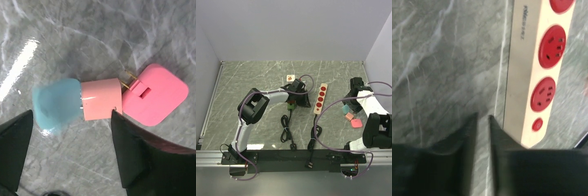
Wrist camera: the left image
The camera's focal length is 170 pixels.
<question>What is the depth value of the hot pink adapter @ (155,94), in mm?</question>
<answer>About 188 millimetres</answer>
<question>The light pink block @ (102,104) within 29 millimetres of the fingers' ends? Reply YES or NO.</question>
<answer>NO</answer>
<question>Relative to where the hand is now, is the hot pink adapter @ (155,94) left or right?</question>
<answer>Right</answer>
